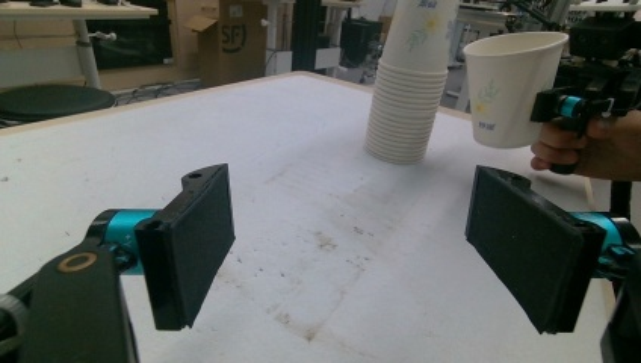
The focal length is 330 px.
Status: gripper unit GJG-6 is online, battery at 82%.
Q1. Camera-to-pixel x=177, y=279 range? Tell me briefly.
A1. Judging by eye, pixel x=177, y=279 is 2.7 inches from the camera.

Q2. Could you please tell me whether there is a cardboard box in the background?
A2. Yes, there is a cardboard box in the background.

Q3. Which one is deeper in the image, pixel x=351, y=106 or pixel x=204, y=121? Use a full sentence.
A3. From the camera's viewpoint, the farther of pixel x=204, y=121 and pixel x=351, y=106 is pixel x=351, y=106.

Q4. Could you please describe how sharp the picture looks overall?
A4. Slightly soft and grainy

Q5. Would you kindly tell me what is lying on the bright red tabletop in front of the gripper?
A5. The tabletop is actually white, and the area between the gripper's jaws has only some dark specks and smudges on it.

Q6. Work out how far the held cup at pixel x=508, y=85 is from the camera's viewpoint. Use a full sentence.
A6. From the viewpoint of this photo, the held cup at pixel x=508, y=85 is 9.8 inches away.

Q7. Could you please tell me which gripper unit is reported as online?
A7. The gripper unit reported as online is GJG-6.

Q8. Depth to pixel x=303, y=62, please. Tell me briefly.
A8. Measured from the camera, pixel x=303, y=62 is 57.7 inches away.

